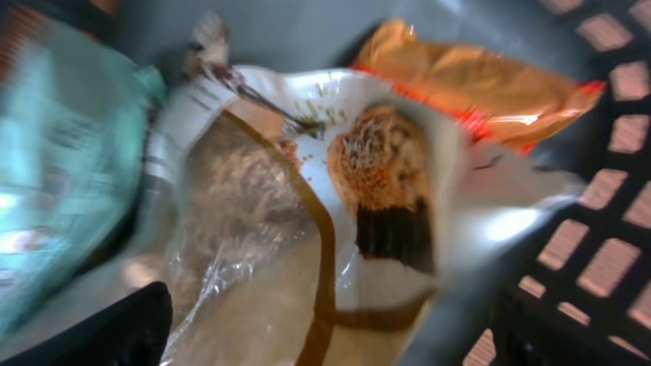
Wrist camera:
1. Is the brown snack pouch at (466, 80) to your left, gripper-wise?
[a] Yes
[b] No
b
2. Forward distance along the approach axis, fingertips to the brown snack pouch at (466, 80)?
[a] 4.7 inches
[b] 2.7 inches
b
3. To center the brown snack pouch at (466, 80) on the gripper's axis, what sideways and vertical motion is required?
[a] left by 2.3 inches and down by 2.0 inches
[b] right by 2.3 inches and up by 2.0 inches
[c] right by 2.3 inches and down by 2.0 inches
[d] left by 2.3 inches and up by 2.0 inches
b
